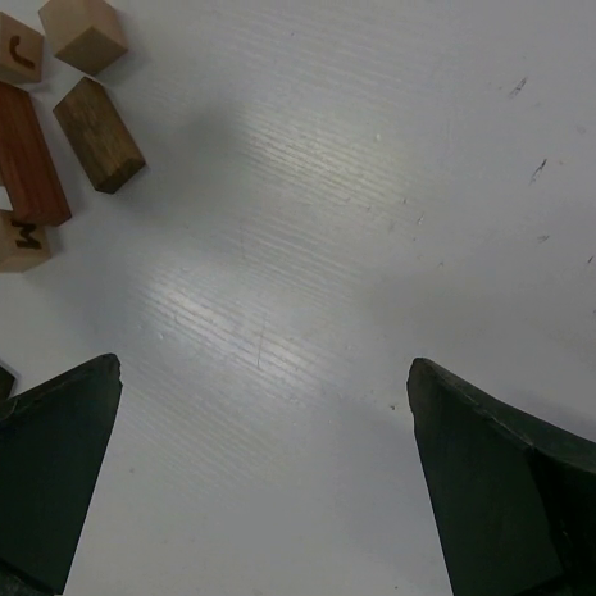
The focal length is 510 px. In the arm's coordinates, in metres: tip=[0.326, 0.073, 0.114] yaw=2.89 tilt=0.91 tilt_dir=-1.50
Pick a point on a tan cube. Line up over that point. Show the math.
Tan cube: pixel (7, 244)
Going straight down, the gripper lands at: (352, 337)
Gap right in the image: about -0.195 m
Gap up in the image: about 0.050 m
Image right, in the arm's axes = (cos(yaw), sin(yaw)) = (cos(2.89), sin(2.89)) = (-0.969, 0.249)
Image up, in the arm's axes = (-sin(yaw), cos(yaw)) = (-0.249, -0.969)
Move = gap right * image right + gap up * image up = -0.195 * (-0.969, 0.249) + 0.050 * (-0.249, -0.969) = (0.177, -0.097) m
New position = tip + move = (0.326, 0.073) + (0.177, -0.097) = (0.503, -0.024) m
Distance to move = sqrt(0.177^2 + (-0.097)^2) = 0.202 m
Lined up before the move (within 0.02 m)? 0.202 >= 0.02, so no
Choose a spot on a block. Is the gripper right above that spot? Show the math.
Block: pixel (83, 28)
Going straight down, the gripper lands at: (352, 337)
Gap right in the image: about -0.133 m
Gap up in the image: about 0.158 m
Image right, in the arm's axes = (cos(yaw), sin(yaw)) = (cos(2.89), sin(2.89)) = (-0.969, 0.249)
Image up, in the arm's axes = (-sin(yaw), cos(yaw)) = (-0.249, -0.969)
Move = gap right * image right + gap up * image up = -0.133 * (-0.969, 0.249) + 0.158 * (-0.249, -0.969) = (0.090, -0.186) m
New position = tip + move = (0.326, 0.073) + (0.090, -0.186) = (0.416, -0.113) m
Distance to move = sqrt(0.090^2 + (-0.186)^2) = 0.207 m
Lined up (within 0.02 m)? 0.207 >= 0.02, so no
